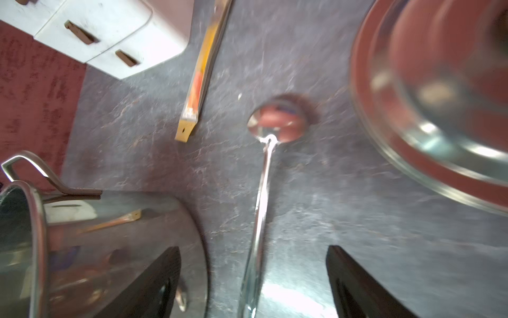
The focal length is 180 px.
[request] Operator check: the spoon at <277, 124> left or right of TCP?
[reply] Right.
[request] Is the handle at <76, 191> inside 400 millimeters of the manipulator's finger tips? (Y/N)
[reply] Y
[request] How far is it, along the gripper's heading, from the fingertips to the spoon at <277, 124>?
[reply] Looks like 5.6 inches.
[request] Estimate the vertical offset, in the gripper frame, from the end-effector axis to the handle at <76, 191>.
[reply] Move 1.1 inches down.
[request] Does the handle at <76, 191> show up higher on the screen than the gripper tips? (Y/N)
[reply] Y.
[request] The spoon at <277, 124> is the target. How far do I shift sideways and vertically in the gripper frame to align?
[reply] The gripper should go 1.2 inches right and 1.0 inches up.
